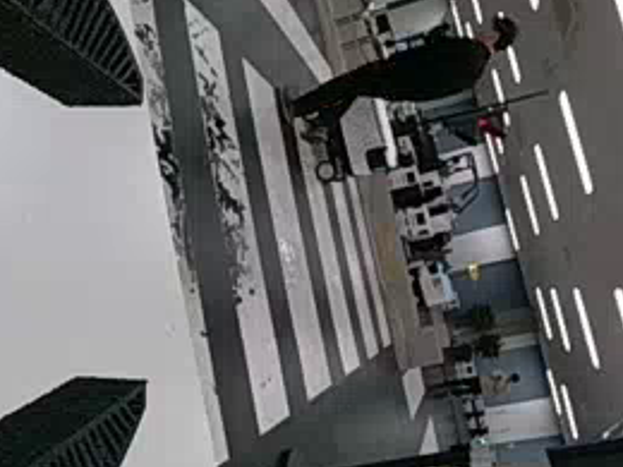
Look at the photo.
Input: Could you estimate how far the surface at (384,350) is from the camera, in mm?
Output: approximately 5696 millimeters
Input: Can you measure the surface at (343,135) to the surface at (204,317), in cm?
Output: approximately 280.1 centimeters
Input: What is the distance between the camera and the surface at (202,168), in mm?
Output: approximately 2510 millimeters
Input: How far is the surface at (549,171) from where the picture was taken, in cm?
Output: approximately 784.1 centimeters
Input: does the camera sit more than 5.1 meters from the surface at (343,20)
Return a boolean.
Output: true
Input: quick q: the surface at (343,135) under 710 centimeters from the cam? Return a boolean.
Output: true
